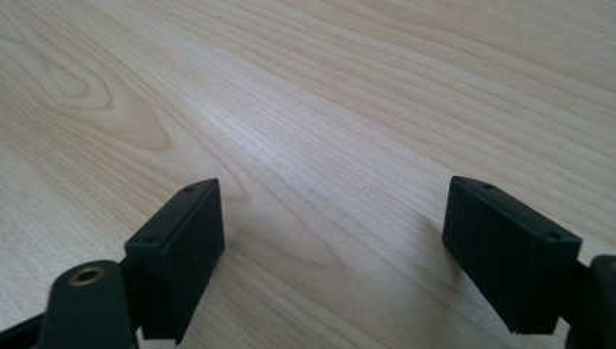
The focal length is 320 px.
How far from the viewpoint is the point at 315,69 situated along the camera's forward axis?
0.484 ft

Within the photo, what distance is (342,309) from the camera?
97 millimetres

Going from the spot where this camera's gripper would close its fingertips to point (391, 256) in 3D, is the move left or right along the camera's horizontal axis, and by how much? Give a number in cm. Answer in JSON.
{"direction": "right", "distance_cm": 1.9}

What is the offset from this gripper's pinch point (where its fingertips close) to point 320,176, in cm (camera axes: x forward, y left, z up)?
(0.8, 0.4, 0.6)

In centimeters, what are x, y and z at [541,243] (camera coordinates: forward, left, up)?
(5.9, -4.4, -1.3)

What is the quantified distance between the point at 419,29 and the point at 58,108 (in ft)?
0.569

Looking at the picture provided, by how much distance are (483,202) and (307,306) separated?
59 mm

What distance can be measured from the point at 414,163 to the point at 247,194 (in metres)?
0.065

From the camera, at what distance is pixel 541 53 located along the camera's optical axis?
0.510 feet

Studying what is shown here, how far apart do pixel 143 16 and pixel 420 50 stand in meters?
0.145

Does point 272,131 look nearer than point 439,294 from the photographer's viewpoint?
No

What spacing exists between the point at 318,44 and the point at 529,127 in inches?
4.00

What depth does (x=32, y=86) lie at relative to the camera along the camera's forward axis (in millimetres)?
141

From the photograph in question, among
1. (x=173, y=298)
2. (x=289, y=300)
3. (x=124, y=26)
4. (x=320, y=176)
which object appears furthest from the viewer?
(x=124, y=26)

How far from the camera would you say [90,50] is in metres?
0.153

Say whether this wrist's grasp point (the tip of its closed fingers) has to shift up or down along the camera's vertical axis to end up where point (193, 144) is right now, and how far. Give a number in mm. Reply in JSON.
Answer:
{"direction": "up", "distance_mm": 18}

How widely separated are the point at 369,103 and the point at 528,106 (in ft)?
0.231

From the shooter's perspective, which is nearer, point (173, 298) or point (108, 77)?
point (173, 298)

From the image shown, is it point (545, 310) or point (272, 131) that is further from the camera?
point (272, 131)

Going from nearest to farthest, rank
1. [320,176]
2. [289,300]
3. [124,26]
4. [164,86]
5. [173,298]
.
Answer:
[173,298] < [289,300] < [320,176] < [164,86] < [124,26]

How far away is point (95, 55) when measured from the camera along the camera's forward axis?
0.151 m

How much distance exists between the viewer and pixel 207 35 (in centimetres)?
15.8

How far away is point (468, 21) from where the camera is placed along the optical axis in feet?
0.547

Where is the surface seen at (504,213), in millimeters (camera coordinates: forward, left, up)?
(69, -43, -8)

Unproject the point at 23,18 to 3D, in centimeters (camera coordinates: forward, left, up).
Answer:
(16.6, 14.9, 8.2)

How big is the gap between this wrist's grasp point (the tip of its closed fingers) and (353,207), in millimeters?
10

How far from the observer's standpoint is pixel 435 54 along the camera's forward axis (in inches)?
6.05
